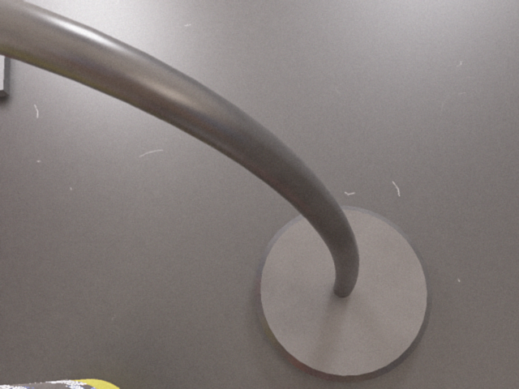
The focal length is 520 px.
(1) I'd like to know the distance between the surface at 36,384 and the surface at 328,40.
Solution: 363 millimeters.
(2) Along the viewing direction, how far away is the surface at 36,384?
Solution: 303 millimeters.
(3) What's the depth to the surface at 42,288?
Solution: 421 millimeters.
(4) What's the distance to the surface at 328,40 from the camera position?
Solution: 475 millimeters.
